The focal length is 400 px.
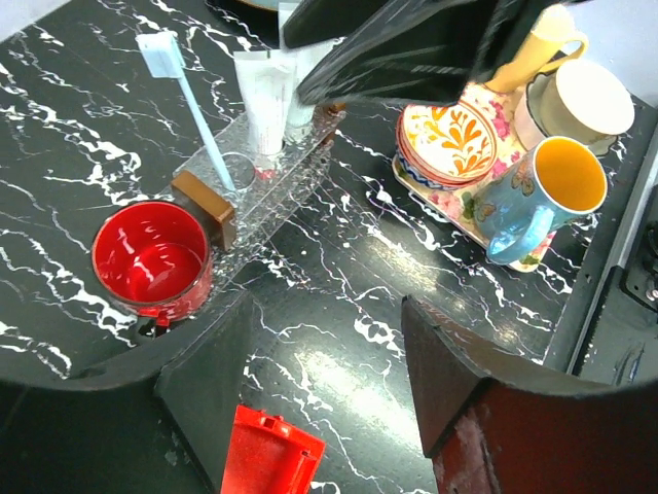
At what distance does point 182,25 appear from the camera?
19.79 inches

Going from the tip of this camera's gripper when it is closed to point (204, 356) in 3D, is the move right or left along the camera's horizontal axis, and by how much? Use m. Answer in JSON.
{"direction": "left", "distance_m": 0.028}

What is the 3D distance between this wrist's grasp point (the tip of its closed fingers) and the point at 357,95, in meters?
0.110

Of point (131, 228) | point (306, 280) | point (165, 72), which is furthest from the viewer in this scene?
point (306, 280)

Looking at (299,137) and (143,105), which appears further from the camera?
(143,105)

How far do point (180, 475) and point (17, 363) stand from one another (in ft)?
1.181

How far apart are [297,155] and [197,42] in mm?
241

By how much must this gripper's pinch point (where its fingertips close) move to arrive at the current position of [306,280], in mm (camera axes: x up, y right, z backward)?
(-12, -23, -275)

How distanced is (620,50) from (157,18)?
2.373ft

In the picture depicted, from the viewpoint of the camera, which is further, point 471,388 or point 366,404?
point 366,404

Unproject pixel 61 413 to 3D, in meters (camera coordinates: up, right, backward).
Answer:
(-0.019, -0.032, -0.047)

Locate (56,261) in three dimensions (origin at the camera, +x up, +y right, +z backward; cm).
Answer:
(-1.1, -26.2, -37.8)

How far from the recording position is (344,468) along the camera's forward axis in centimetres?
37.0

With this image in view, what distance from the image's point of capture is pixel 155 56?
26.4cm

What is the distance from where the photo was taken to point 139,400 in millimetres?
64

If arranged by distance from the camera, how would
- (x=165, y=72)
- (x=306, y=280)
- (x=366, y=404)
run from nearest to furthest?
1. (x=165, y=72)
2. (x=366, y=404)
3. (x=306, y=280)

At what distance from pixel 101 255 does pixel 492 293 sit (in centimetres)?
40.2

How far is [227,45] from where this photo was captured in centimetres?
50.7

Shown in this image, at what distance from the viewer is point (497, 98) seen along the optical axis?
56.6cm

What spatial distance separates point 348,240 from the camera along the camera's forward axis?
1.474ft

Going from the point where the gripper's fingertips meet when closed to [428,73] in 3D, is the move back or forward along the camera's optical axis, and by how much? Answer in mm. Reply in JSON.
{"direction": "forward", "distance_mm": 41}

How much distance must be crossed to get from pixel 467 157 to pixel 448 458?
43.4 centimetres

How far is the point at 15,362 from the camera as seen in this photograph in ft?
1.130

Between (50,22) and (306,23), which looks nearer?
(306,23)

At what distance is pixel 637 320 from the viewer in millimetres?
491

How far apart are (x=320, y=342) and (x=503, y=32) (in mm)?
310

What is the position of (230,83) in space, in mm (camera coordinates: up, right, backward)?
(204, -122, -488)
